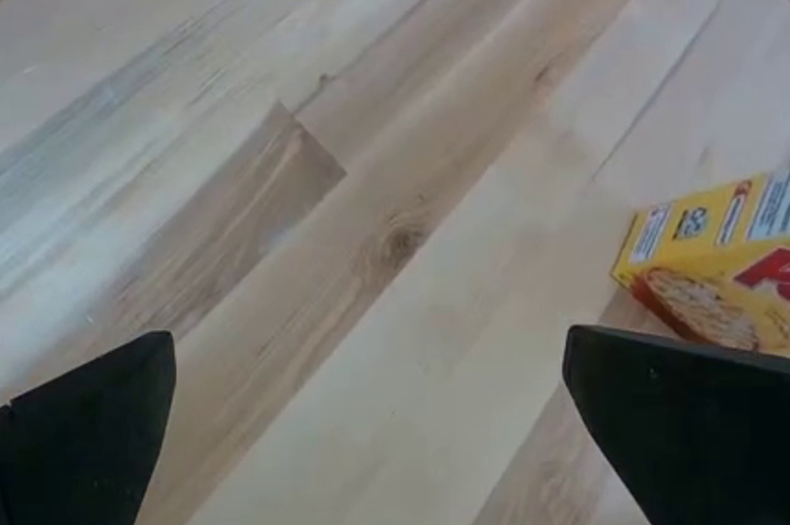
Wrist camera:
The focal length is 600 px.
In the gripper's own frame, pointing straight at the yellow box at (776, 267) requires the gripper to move down.
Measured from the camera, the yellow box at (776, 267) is 22.2 centimetres away.
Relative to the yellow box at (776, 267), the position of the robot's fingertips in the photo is lower.
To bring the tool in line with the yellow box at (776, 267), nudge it right.
